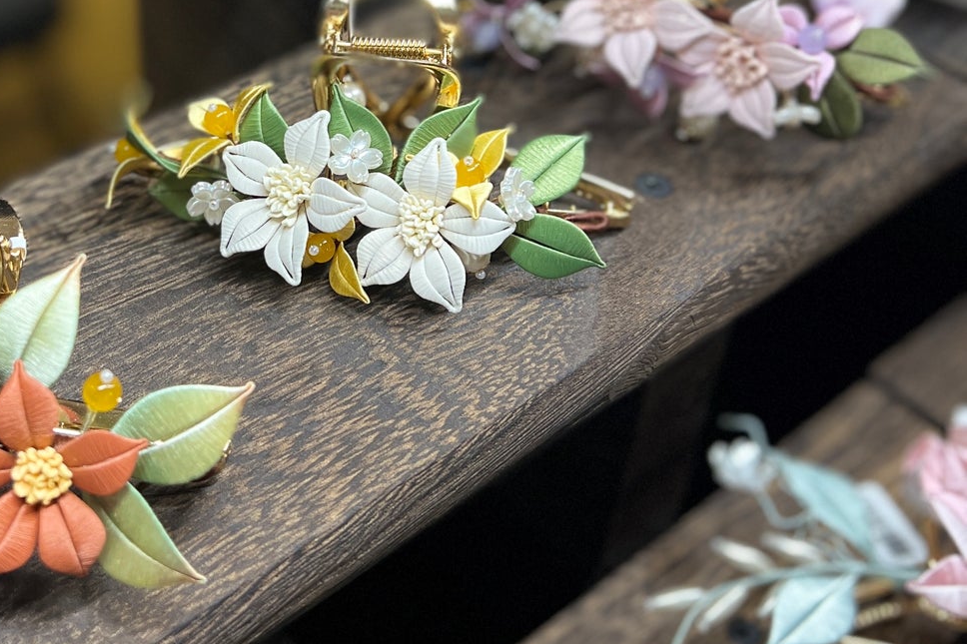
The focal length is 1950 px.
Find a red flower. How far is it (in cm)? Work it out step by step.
Pixel: (34, 482)
Edge pixels: (30, 557), (36, 378)
Apparent size = sqrt((36 - 30)**2 + (557 - 378)**2) = 179 px
Physical size ~ 3.5 cm
Depth = focal length * physical size / apparent size = 1950 * 3.5 / 179 = 38.1 cm
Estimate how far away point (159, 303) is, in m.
0.449
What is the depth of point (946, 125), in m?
0.523
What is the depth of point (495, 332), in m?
0.440
